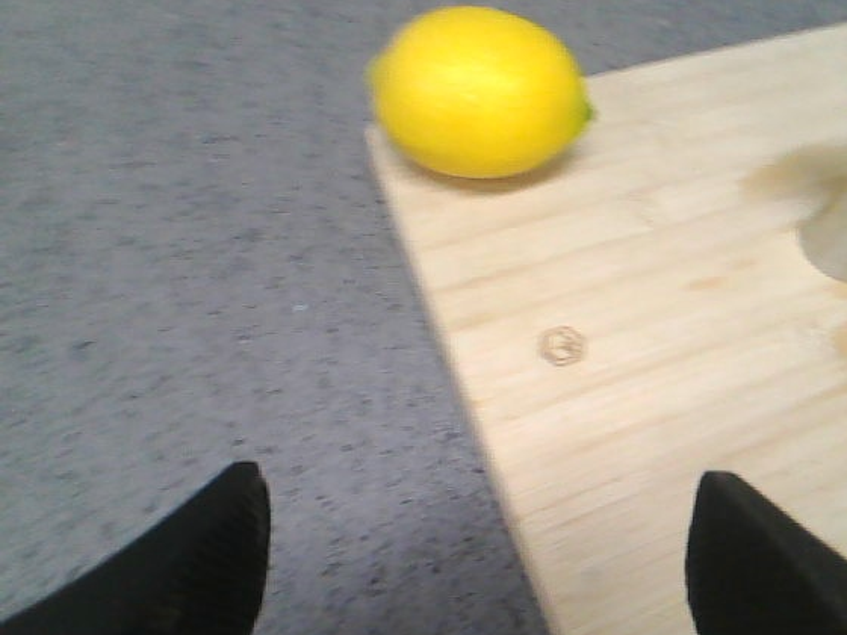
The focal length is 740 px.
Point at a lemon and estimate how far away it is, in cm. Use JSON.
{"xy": [478, 91], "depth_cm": 27.2}
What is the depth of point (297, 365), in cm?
28.3
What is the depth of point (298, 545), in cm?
24.7
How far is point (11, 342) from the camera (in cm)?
27.9
